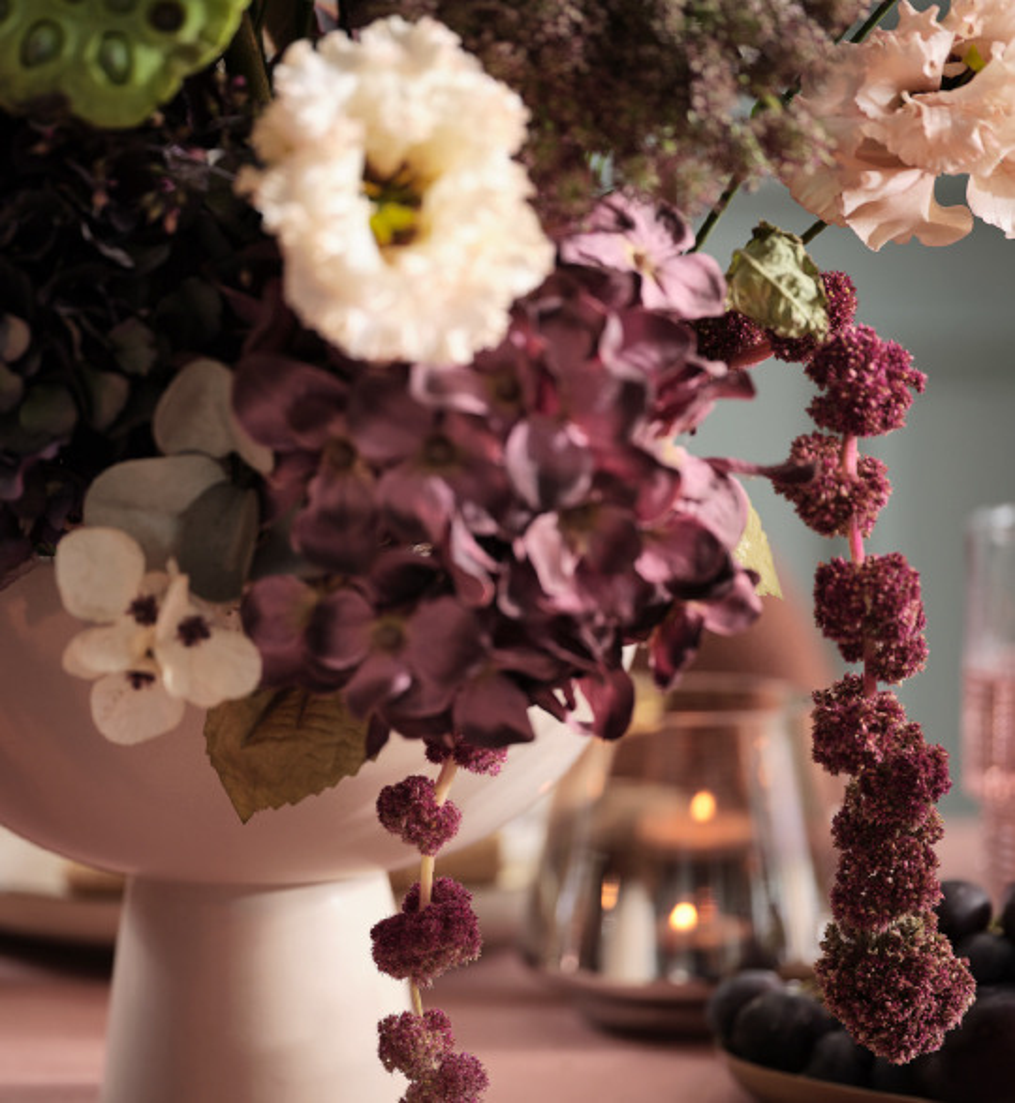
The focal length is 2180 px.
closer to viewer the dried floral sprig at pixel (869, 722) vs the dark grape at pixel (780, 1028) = The dried floral sprig
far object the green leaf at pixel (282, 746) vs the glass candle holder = The glass candle holder
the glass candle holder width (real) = 0.097m
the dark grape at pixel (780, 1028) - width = 0.022m
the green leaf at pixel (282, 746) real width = 0.031m
